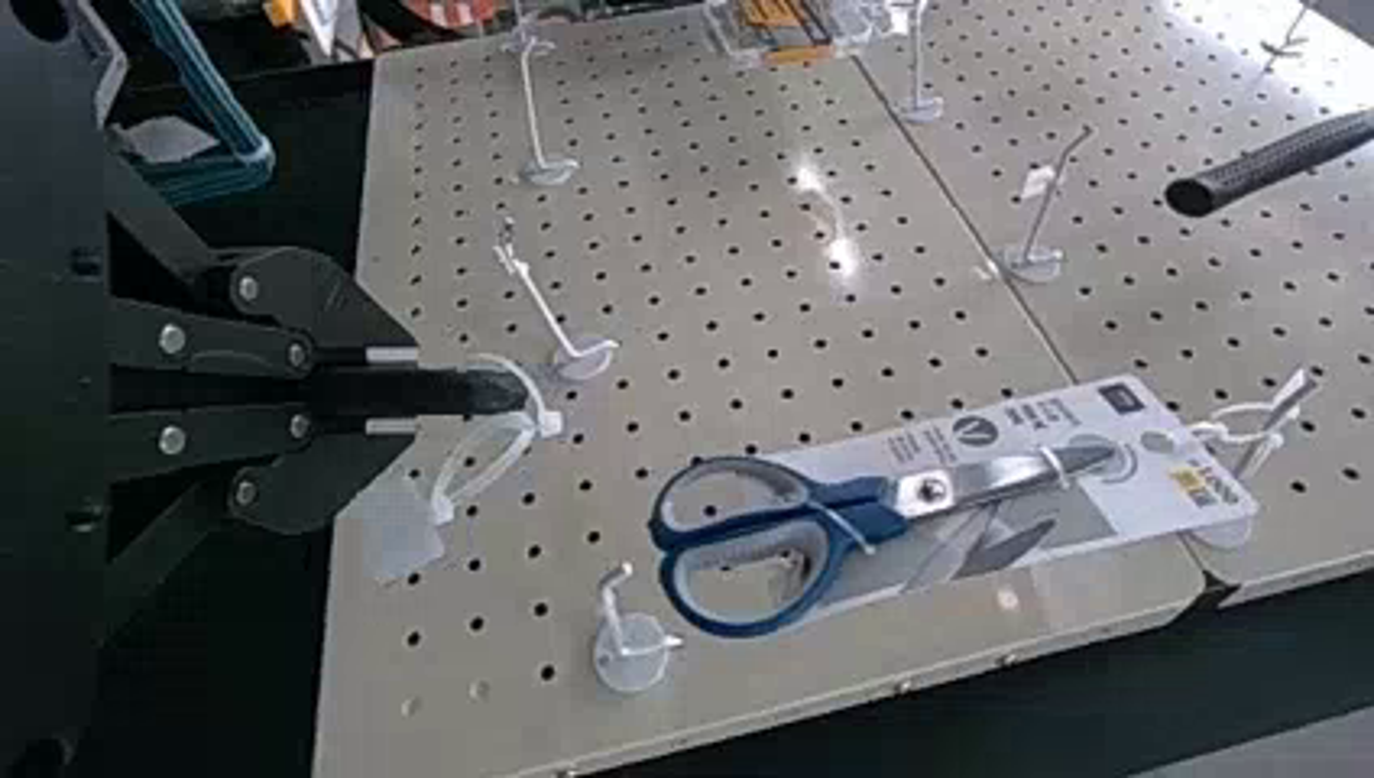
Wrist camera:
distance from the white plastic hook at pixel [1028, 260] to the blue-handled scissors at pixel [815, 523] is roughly 28 cm
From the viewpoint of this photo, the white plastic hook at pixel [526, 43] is 61 cm away.
